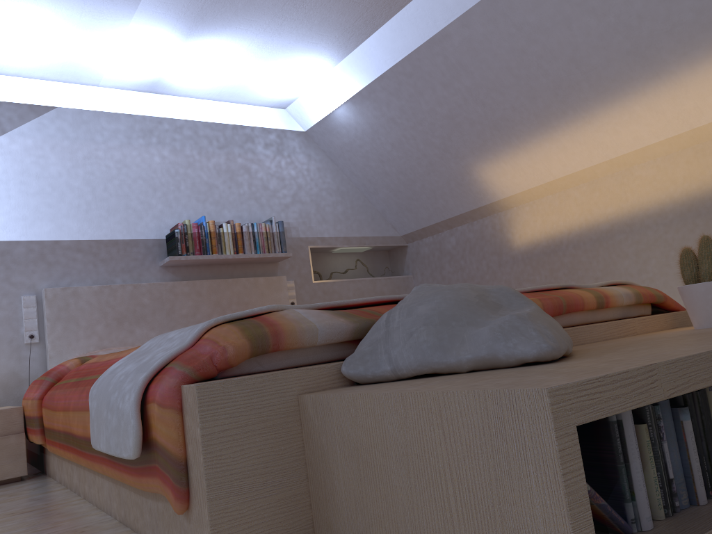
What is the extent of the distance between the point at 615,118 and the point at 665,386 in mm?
3032

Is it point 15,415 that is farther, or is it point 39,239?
point 39,239

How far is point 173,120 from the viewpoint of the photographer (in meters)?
4.48

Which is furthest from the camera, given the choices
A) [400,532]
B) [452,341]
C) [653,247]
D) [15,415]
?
[653,247]

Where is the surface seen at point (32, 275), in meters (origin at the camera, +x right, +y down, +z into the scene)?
(-1.99, 0.05, 3.78)

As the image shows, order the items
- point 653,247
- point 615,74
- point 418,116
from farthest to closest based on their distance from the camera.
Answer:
point 418,116, point 653,247, point 615,74

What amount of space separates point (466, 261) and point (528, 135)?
49.7 inches

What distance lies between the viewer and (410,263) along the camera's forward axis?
5.48 metres

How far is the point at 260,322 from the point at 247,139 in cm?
363

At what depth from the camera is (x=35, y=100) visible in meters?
3.98

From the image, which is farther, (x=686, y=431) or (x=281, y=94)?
(x=281, y=94)

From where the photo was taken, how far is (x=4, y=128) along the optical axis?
12.6 feet

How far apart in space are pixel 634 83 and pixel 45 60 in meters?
3.46

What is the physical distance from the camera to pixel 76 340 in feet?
12.3

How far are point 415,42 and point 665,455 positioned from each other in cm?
337

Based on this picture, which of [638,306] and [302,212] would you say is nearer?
[638,306]

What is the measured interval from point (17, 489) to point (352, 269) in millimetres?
3197

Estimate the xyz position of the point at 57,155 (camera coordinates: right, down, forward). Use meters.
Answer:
(-1.93, -0.72, 3.99)

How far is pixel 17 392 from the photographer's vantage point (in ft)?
11.9

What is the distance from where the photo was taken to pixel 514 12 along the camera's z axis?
340 centimetres

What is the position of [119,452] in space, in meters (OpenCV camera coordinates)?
(-0.52, 0.41, 1.36)

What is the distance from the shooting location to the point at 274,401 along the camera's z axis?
125 centimetres

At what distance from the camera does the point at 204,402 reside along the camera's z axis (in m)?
1.17
